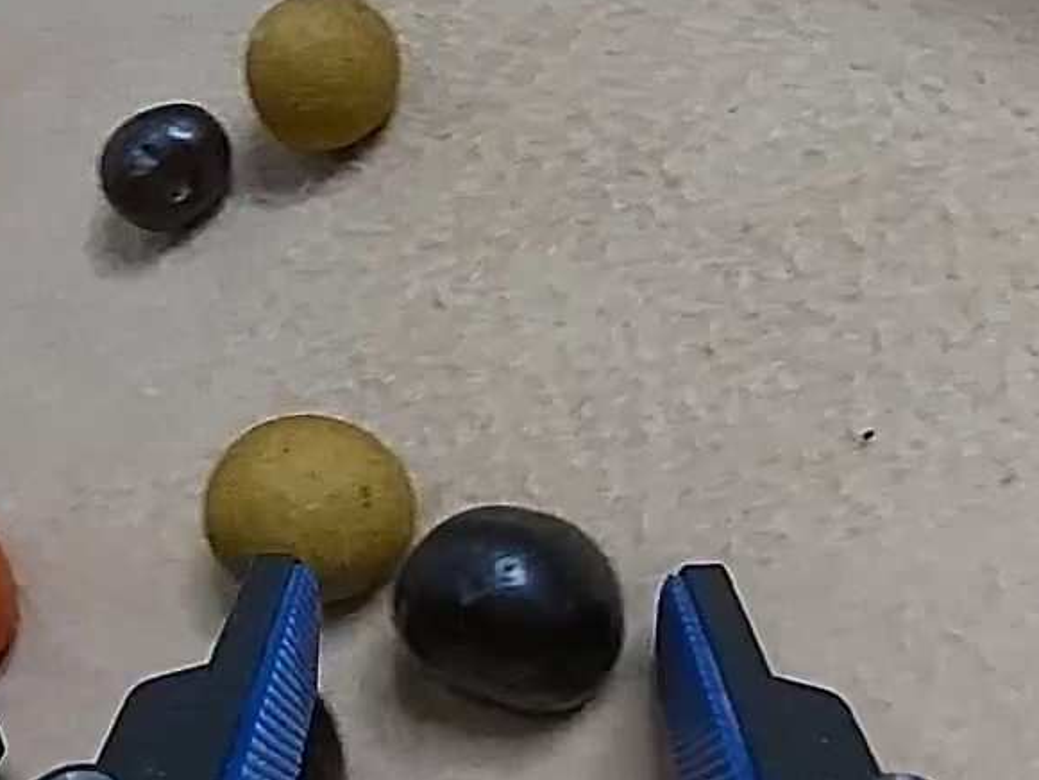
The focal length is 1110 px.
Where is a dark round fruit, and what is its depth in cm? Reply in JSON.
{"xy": [512, 607], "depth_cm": 11.8}
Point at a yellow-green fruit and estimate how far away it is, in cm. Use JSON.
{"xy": [322, 50], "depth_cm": 17.0}
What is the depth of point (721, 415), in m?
0.140
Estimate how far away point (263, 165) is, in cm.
18.9
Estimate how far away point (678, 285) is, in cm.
15.1
